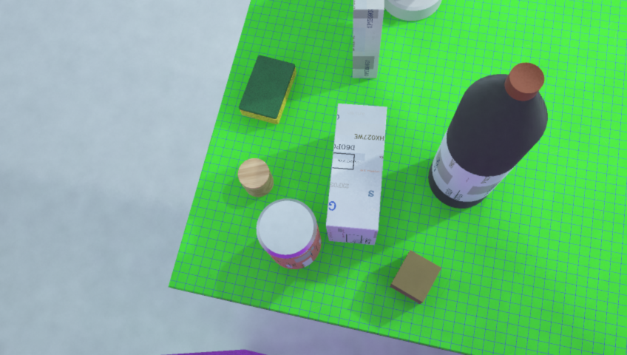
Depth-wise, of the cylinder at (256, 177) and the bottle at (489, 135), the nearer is the bottle.
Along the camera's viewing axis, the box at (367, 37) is 724mm out.
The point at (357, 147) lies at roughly 694mm from the camera.
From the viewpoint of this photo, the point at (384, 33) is 855mm away.
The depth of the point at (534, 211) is 762mm.
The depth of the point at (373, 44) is 741mm.
